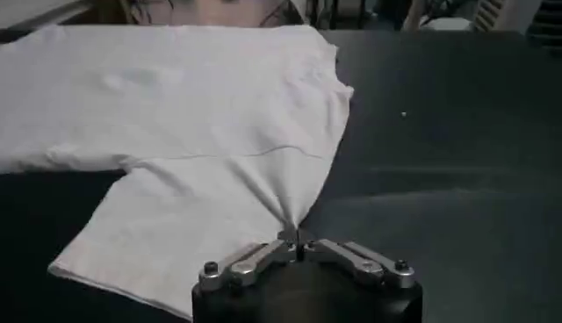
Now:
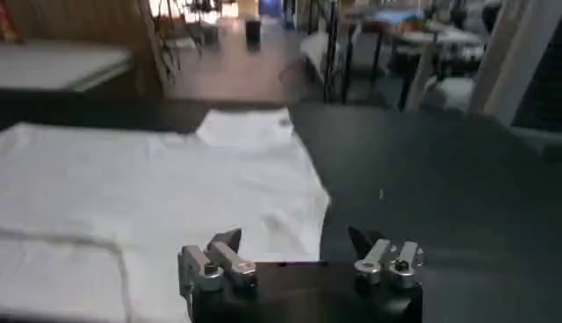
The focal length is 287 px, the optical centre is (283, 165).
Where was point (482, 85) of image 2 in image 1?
[486, 13]
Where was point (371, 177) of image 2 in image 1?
[387, 94]
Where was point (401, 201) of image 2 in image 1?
[423, 116]
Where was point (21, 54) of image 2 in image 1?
out of view
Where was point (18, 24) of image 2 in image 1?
out of view
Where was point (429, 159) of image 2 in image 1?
[447, 75]
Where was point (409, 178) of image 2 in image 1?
[428, 94]
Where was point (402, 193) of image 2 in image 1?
[423, 108]
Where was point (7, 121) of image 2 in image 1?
out of view
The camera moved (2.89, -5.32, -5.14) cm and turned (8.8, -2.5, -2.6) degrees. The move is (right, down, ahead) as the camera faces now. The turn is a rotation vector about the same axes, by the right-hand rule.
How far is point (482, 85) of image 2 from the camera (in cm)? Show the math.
Same point in image 1: (486, 13)
Lens distortion: small
With the camera's turn undone = (486, 13) rotated by (-8.8, 2.5, 2.6) degrees = (497, 71)
Disparity in x = 497 - 482 = 15 px
Pixels from centre = 497 - 283 = 214 px
Depth = (focal length * move right - pixels from centre * move ahead) / disparity = (287 * 2.89 - 214 * (-5.14)) / 15 = (829.43 - (-1099.96)) / 15 = 1929.39 / 15 = 128.6 cm
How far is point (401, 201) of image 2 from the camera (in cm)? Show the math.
Same point in image 1: (423, 116)
Lens distortion: small
With the camera's turn undone = (423, 116) rotated by (-8.8, 2.5, 2.6) degrees = (438, 167)
Disparity in x = 438 - 401 = 37 px
Pixels from centre = 438 - 283 = 155 px
Depth = (focal length * move right - pixels from centre * move ahead) / disparity = (287 * 2.89 - 155 * (-5.14)) / 37 = (829.43 - (-796.7)) / 37 = 1626.13 / 37 = 43.9 cm
